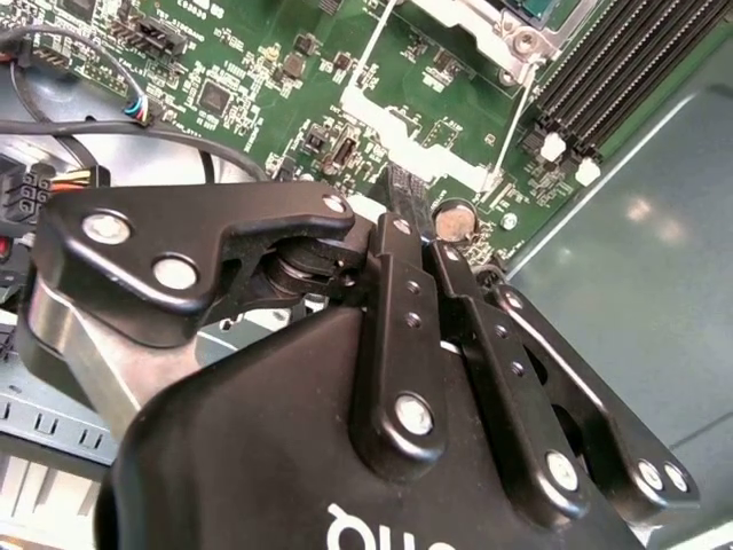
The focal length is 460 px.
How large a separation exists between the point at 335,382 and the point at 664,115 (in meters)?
0.195

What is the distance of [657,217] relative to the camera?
18.1 centimetres

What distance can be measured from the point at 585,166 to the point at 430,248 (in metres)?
0.105

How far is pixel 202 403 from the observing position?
60 millimetres

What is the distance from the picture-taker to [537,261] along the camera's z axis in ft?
0.743

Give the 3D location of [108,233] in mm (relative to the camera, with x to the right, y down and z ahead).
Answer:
(-40, -6, 71)

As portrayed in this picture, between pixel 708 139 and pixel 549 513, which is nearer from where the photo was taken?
pixel 549 513

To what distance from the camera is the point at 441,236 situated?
227mm

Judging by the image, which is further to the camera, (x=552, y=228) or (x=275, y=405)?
(x=552, y=228)

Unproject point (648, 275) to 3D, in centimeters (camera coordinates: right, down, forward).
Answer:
(14.4, 0.1, 22.8)

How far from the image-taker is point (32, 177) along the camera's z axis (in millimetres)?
133

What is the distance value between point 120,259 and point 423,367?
0.168 feet

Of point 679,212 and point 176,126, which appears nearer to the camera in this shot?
point 679,212

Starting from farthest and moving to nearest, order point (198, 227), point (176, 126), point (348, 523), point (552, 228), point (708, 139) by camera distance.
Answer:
point (552, 228)
point (176, 126)
point (708, 139)
point (198, 227)
point (348, 523)

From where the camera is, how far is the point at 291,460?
0.197ft

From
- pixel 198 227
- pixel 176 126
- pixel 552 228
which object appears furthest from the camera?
pixel 552 228

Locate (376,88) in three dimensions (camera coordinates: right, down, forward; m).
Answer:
(0.005, -0.079, 0.193)

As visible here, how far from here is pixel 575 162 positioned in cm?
19.1

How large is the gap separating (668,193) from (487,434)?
0.146 metres

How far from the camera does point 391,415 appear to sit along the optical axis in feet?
0.214

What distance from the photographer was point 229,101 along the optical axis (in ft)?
0.647

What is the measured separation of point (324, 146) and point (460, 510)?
0.171 m

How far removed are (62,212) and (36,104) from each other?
0.170m
